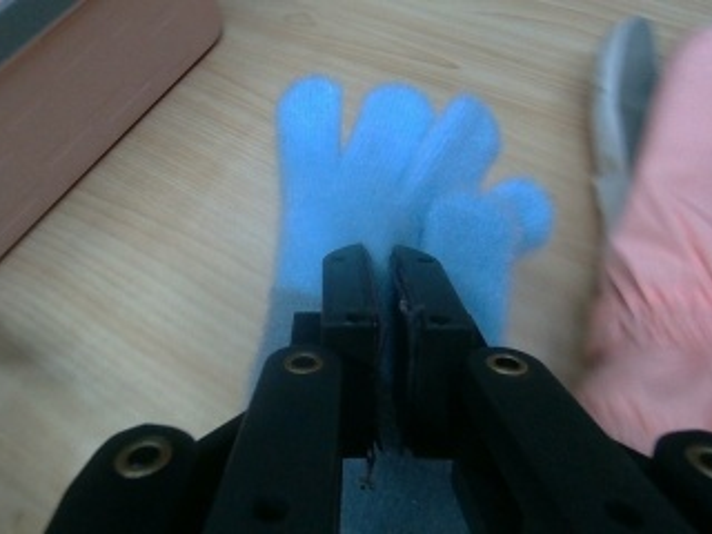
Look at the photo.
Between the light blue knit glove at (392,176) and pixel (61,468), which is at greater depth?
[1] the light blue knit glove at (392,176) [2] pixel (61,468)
[2] pixel (61,468)
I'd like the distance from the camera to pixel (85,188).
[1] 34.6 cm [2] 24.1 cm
[2] 24.1 cm
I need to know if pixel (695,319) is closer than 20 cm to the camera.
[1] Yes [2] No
[1] Yes
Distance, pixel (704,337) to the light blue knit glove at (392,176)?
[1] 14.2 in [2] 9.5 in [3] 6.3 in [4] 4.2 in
[4] 4.2 in
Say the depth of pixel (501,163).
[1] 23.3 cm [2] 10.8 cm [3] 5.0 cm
[1] 23.3 cm
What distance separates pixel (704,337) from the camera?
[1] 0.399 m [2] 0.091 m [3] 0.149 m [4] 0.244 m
[3] 0.149 m
